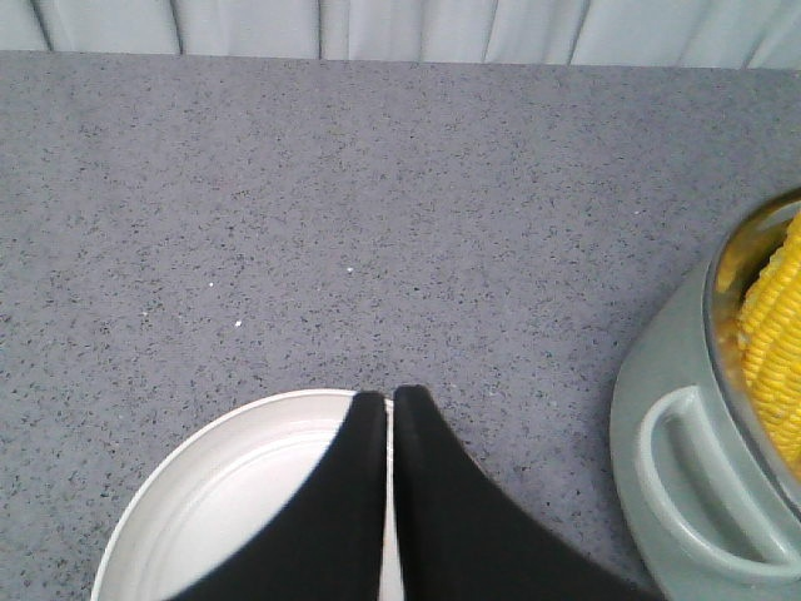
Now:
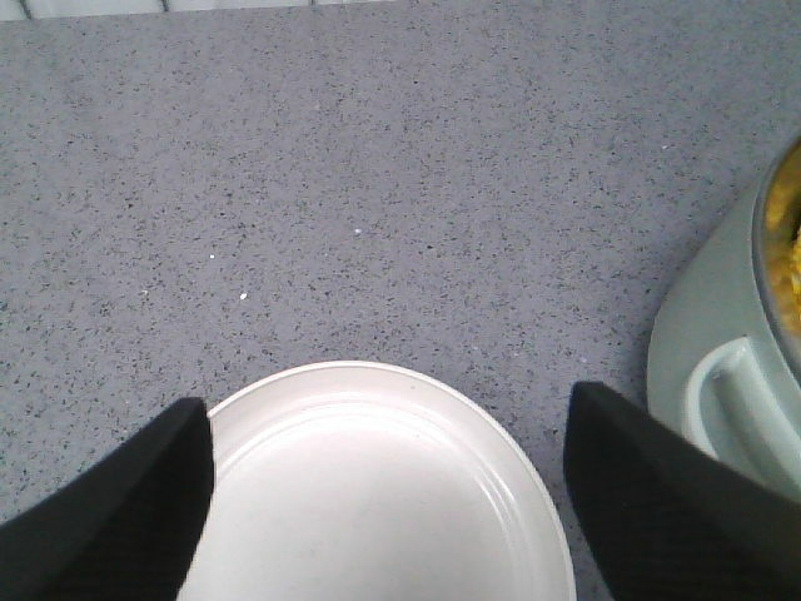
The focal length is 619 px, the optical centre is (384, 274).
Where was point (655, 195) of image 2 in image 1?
[626, 256]
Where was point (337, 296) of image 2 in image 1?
[327, 328]
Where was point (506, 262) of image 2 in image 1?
[486, 307]
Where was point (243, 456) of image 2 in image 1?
[228, 475]
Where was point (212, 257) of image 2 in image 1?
[210, 285]
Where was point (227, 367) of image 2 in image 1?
[218, 389]
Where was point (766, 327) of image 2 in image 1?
[712, 377]
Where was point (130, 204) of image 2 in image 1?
[136, 230]
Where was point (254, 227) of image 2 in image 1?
[253, 259]
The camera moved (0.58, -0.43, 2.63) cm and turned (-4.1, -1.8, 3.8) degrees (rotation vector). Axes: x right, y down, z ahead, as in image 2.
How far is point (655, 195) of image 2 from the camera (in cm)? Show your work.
Match in image 1: (626, 256)
Lens distortion: small
Corrected for the turn = (626, 256) rotated by (4.1, 1.8, -3.8) degrees = (647, 194)
Shift in x = 647 - 655 = -8 px, too small to triangulate
Estimated depth ~ 42.2 cm
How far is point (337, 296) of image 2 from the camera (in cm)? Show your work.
Match in image 1: (327, 328)
Lens distortion: small
Corrected for the turn = (327, 328) rotated by (4.1, 1.8, -3.8) degrees = (349, 287)
Shift in x = 349 - 337 = 12 px
Pixels from centre = 349 - 384 = -35 px
Depth = (focal length * move right - pixels from centre * move ahead) / shift = (619 * 0.58 - (-35) * 2.63) / 12 = (359.02 - (-92.05)) / 12 = 451.07 / 12 = 37.6 cm
